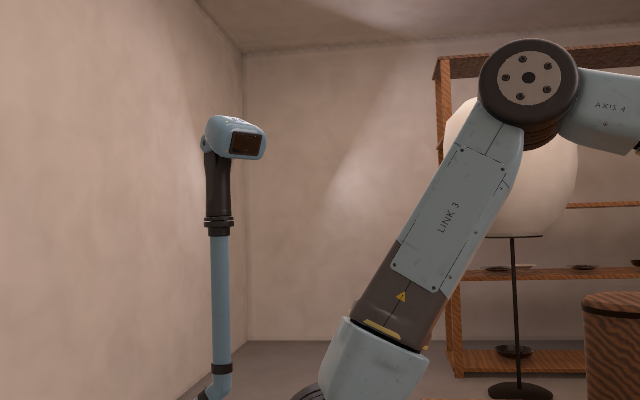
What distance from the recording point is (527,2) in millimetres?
4747

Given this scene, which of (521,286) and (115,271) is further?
(521,286)

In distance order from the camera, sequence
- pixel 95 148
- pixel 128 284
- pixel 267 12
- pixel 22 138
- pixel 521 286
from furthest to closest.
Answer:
pixel 521 286, pixel 267 12, pixel 128 284, pixel 95 148, pixel 22 138

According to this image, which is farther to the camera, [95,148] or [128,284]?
[128,284]

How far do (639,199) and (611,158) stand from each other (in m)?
0.503

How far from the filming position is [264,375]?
434.2 cm

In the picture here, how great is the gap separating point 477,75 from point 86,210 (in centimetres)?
357.9

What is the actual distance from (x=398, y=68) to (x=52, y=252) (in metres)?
4.202

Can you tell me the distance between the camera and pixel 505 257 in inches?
211.67

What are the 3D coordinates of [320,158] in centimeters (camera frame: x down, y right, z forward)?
(-46.8, 0.6, 569.7)

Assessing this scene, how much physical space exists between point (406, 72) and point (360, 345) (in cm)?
536.0

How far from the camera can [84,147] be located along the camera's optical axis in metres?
2.765

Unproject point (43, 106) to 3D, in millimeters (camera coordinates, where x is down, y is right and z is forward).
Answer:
(-452, -1338, 2446)

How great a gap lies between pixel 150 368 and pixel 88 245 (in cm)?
110.7

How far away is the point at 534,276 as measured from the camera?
4.047m

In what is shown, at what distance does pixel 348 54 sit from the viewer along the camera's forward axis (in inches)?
224.72

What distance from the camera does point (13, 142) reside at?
2.240 meters

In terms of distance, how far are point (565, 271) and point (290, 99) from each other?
333.9 centimetres

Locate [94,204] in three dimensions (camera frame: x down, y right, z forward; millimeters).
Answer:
(25, -1266, 2838)

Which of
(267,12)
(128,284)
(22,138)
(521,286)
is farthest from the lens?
(521,286)

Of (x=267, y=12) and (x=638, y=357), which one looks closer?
(x=638, y=357)

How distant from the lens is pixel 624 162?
5259 millimetres

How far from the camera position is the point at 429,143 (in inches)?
218.09
